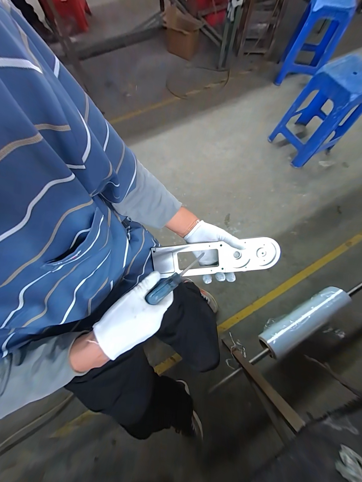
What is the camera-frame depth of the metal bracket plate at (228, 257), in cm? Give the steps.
Edges: (153, 263), (281, 251)
True size across the line of sight ≈ 31.3 cm
Size in the image = √((281 − 153)² + (263 − 251)²) = 129 px
Focal length ≈ 160 px
Distance = focal length × true size / size in the image = 160 × 31.3 / 129 = 38.8 cm
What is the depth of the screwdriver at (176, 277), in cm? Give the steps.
Edges: (150, 304), (202, 252)
True size across the line of sight ≈ 13.1 cm
Size in the image = √((202 − 150)² + (304 − 252)²) = 74 px
Distance = focal length × true size / size in the image = 160 × 13.1 / 74 = 28.3 cm
